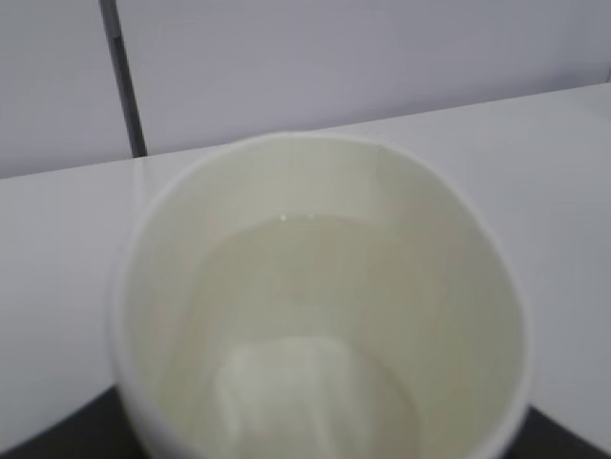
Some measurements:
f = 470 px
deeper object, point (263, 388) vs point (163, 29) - Point (163, 29)
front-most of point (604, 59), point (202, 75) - Point (202, 75)
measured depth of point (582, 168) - 27.2 cm
